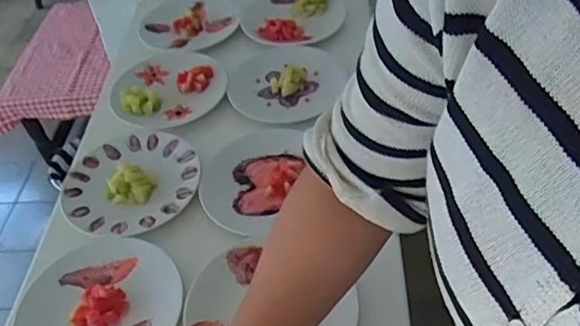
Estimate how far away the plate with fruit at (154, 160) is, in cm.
82.5
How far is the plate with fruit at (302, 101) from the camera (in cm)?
96.2
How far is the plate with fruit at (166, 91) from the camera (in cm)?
97.8
